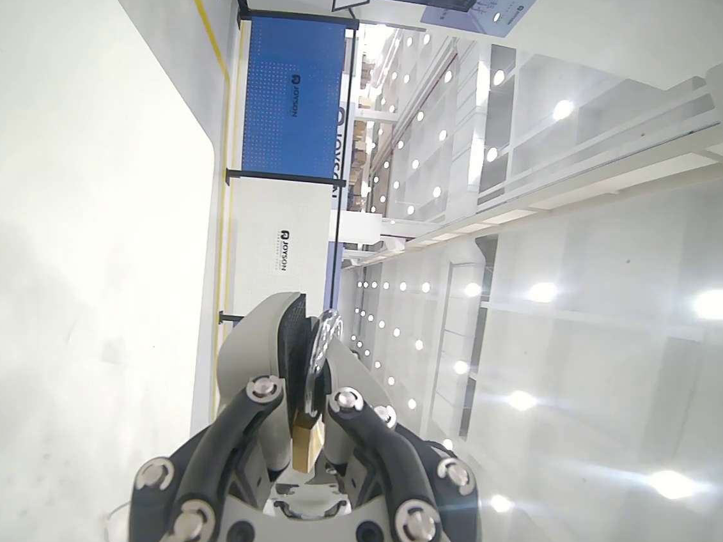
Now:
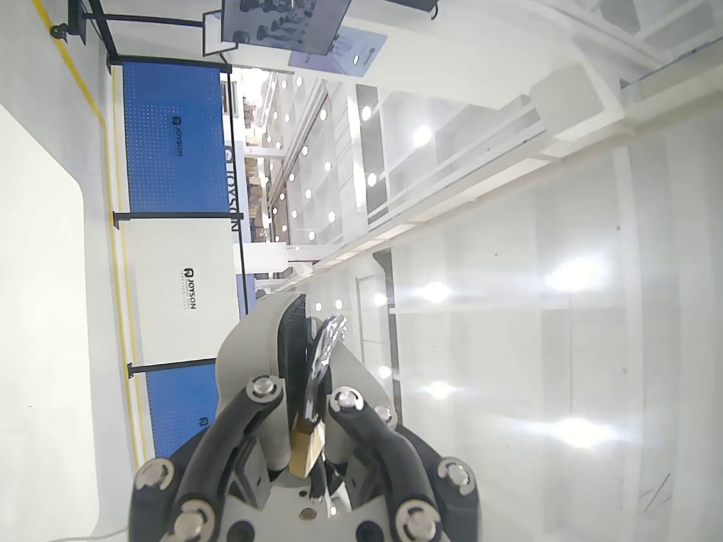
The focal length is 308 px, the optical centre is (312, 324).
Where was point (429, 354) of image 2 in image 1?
[518, 359]
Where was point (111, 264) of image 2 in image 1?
[218, 218]
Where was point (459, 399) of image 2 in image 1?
[541, 415]
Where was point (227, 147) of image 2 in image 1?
[341, 109]
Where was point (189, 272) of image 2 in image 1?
[285, 234]
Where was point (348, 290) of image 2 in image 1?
[438, 274]
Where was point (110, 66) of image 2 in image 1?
[240, 21]
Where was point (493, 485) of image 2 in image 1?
[556, 513]
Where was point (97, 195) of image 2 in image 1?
[215, 151]
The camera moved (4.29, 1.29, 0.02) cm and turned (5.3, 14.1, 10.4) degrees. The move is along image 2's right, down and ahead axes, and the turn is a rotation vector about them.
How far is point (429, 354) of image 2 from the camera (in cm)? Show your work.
Same point in image 1: (518, 359)
Lens distortion: small
With the camera's turn undone = (518, 359) rotated by (-5.3, -14.1, -10.4) degrees = (429, 355)
Shift in y = 355 - 354 = 1 px, too small to triangulate
Estimated depth ≈ 651.5 cm
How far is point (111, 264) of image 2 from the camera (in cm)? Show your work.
Same point in image 1: (218, 218)
Lens distortion: small
With the camera's turn undone = (218, 218) rotated by (-5.3, -14.1, -10.4) degrees = (113, 266)
Shift in x = 113 - 111 = 2 px, too small to triangulate
Estimated depth ≈ 247.6 cm
